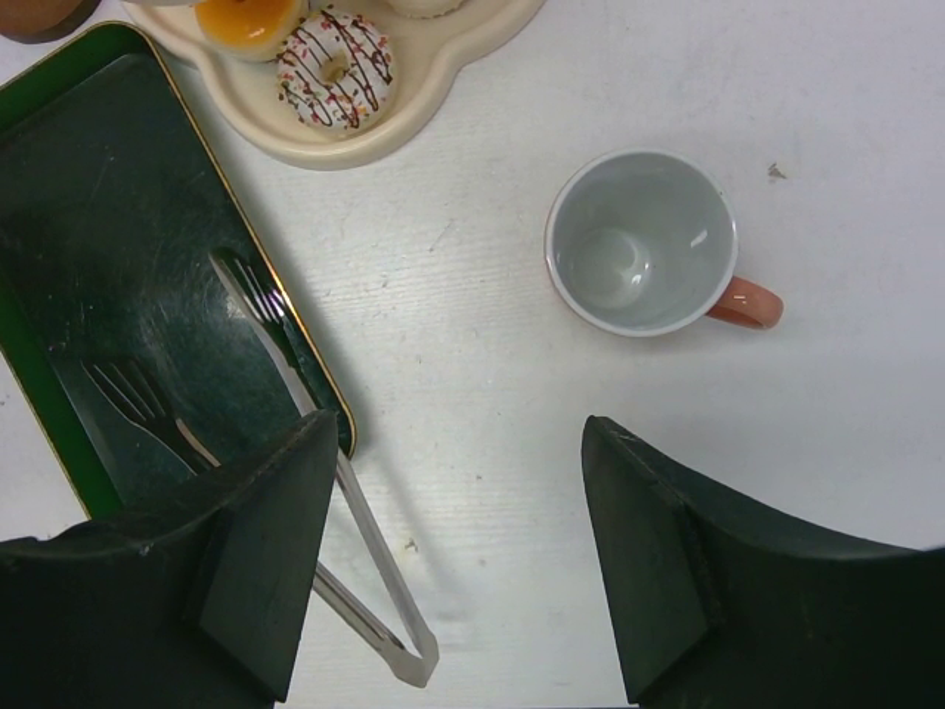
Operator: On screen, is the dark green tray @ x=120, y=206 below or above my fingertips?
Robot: above
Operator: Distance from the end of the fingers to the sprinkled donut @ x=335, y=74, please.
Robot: 0.27 m
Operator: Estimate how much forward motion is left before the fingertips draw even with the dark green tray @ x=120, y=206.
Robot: 0.23 m
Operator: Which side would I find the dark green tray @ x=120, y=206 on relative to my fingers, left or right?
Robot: left
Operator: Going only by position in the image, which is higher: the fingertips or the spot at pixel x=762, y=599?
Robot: the fingertips
